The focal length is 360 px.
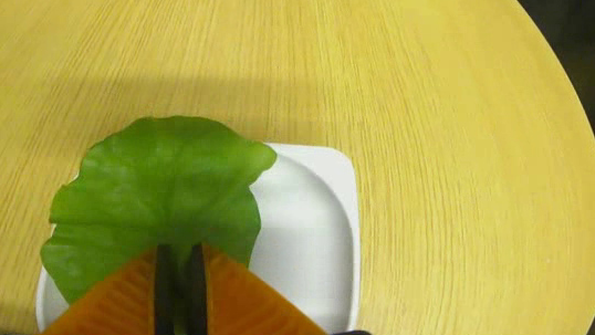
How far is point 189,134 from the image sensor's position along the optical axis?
0.160m

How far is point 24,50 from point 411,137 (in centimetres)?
27.9

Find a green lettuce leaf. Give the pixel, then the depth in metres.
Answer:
[155,195], 0.149 metres

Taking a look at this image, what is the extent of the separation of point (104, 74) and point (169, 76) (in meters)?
0.044

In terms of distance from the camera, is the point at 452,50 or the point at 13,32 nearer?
the point at 13,32

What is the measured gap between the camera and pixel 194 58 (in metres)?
0.220

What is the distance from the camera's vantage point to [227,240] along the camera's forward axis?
152 millimetres

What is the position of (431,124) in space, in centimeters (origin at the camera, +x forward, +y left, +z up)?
(22.9, -9.1, 2.8)

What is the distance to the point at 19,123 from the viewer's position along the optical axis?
0.170m

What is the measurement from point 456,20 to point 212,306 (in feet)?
1.118

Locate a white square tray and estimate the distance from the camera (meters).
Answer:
(317, 228), 0.174 meters

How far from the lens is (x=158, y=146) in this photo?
0.154 metres

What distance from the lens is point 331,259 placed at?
167mm

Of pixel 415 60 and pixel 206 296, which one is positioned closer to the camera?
pixel 206 296

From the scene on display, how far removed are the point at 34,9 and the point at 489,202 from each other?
1.262 ft

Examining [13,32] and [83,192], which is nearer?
[83,192]

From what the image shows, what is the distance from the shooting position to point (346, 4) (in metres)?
0.282

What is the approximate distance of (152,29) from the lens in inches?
8.94

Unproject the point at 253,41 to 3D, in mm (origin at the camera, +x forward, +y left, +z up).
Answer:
(237, 27, 100)
